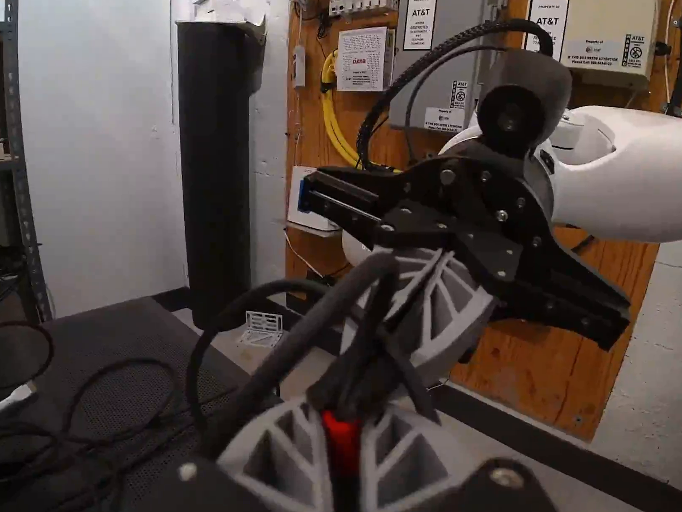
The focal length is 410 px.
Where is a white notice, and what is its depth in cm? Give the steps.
Pixel: (363, 59)
Edges: (360, 91), (363, 28)
Apparent size = √((363 - 360)² + (91 - 28)²) = 63 px
True size ≈ 17.1 cm
Depth = focal length × true size / apparent size = 410 × 17.1 / 63 = 111.3 cm
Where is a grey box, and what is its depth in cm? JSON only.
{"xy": [470, 4], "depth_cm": 81.6}
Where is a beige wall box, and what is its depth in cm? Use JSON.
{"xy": [594, 21], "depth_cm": 68.7}
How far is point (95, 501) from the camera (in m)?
0.24
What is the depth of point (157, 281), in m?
1.78
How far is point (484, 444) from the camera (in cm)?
120.6
